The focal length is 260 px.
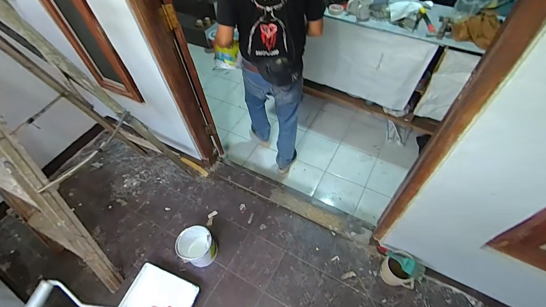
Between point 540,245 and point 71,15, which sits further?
point 71,15

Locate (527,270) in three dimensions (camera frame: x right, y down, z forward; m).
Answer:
(1.003, 0.463, 1.042)

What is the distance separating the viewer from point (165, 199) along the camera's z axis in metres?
1.840

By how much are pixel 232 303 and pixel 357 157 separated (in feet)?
4.459

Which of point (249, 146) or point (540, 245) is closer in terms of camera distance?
point (540, 245)

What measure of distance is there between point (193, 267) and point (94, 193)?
3.541 feet

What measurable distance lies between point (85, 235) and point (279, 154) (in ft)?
4.116

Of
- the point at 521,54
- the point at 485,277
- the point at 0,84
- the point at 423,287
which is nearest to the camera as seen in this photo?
the point at 521,54

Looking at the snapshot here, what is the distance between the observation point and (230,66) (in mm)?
1640

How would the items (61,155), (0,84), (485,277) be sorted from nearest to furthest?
(485,277)
(0,84)
(61,155)

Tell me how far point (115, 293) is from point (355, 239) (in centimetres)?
140.2

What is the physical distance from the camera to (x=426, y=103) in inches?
70.63

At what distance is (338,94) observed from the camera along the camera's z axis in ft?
7.148

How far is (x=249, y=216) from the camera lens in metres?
1.724

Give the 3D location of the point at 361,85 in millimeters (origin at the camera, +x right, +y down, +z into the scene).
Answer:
(661, -508, 1969)

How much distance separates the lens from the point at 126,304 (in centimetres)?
131.2

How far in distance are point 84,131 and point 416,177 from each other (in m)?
2.362

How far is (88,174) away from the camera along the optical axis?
2.138 meters

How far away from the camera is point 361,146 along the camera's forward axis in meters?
2.152

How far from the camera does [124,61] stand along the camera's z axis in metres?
1.429

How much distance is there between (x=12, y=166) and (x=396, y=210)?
59.21 inches

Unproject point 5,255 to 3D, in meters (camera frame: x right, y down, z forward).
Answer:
(-1.768, 0.678, 1.747)

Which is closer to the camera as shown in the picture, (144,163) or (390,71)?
(390,71)
